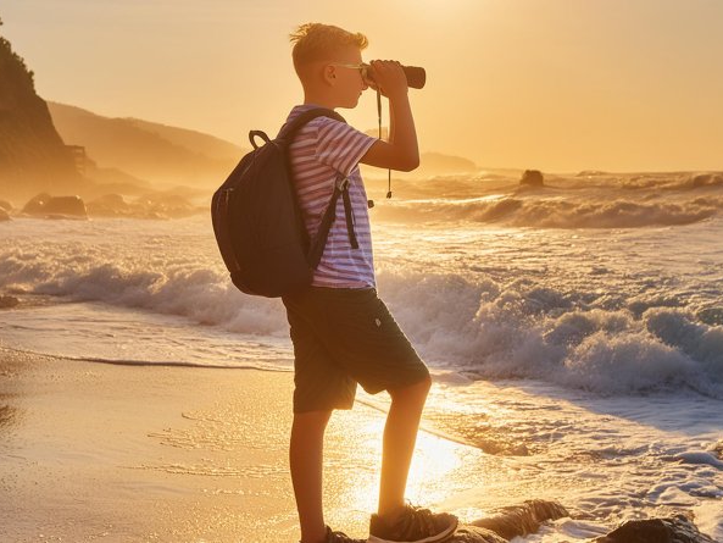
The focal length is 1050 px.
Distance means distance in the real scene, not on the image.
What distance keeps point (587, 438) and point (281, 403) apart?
196 cm

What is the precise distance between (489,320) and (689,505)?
4847mm

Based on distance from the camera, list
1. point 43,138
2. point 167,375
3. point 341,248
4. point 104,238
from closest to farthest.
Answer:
1. point 341,248
2. point 167,375
3. point 104,238
4. point 43,138

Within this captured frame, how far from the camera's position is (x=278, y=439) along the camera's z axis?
5769 mm

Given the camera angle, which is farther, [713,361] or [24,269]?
[24,269]

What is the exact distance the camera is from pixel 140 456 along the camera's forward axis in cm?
532

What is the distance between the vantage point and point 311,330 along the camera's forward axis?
3.45m

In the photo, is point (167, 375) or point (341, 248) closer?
point (341, 248)

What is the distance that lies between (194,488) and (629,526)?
2.01 m

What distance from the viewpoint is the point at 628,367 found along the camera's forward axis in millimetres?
8212

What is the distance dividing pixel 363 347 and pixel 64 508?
1819 mm

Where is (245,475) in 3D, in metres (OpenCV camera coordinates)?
(-0.55, 0.97, 5.00)

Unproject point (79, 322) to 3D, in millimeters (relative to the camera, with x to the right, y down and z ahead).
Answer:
(-2926, 532, 10858)

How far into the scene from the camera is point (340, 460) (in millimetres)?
5258

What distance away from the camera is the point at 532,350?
889 cm

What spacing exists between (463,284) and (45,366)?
4.55 m

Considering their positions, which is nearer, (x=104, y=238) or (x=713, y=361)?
(x=713, y=361)

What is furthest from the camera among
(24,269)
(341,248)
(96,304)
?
(24,269)

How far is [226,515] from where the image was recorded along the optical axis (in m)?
4.37

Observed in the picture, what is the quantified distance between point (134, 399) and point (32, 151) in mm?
63772

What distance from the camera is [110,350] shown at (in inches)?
352

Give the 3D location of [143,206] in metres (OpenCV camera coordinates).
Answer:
(-9.45, -2.80, 45.24)

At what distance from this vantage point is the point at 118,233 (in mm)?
23466
